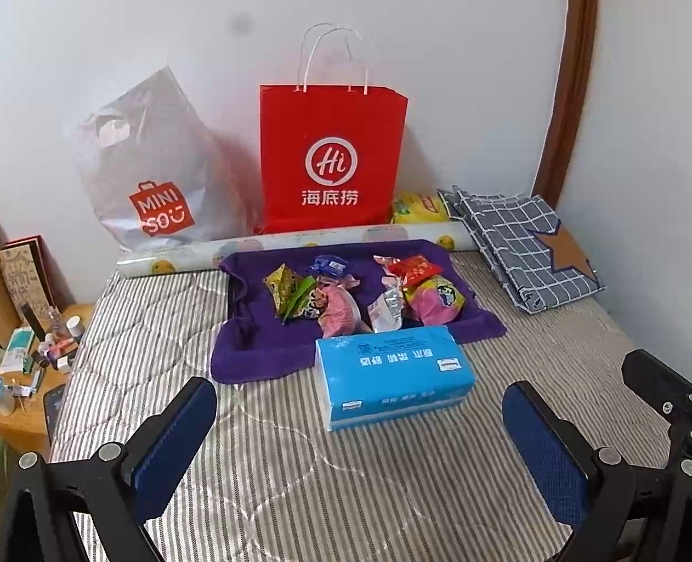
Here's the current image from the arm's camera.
spatial distance the spot at <325, 215> to the grey striped quilted mattress at <353, 514>: 465 mm.
depth separation the blue plastic-wrapped tissue pack at <392, 375> to the spot at <570, 186>: 371 mm.
closest between the spot at <76, 337> and the grey striped quilted mattress at <353, 514>: The grey striped quilted mattress at <353, 514>.
farther from lens, the spot at <325, 215> or the spot at <386, 477>: The spot at <325, 215>.
